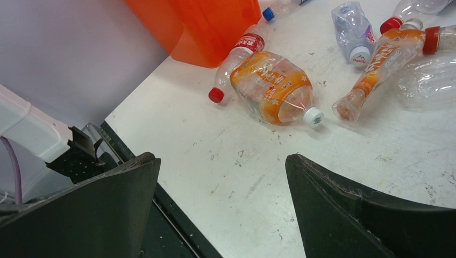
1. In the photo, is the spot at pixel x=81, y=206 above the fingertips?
No
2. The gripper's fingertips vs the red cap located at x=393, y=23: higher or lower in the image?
Lower
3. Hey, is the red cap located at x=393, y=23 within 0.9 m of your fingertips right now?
Yes
